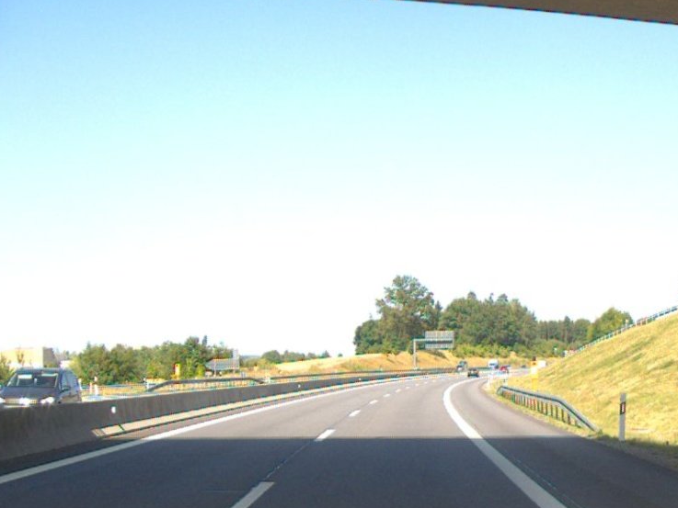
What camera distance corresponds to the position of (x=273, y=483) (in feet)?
64.5

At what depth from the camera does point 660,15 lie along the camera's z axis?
2384 centimetres

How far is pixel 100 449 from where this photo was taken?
27.7 m

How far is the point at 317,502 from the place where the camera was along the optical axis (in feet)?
56.5

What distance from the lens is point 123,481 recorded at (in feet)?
66.6

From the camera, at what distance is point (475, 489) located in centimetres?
1923

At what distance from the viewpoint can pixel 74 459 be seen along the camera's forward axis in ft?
81.9

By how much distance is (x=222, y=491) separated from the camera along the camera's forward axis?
61.4ft
